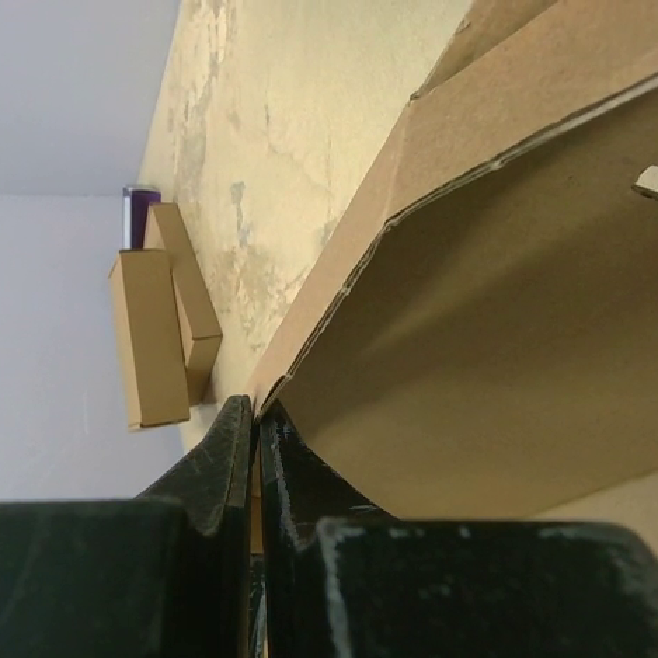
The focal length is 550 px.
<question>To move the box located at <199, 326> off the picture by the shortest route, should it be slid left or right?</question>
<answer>left</answer>
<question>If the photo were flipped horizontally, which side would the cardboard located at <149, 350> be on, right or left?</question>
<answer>right</answer>
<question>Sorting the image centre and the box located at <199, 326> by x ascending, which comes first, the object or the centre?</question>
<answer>the object</answer>
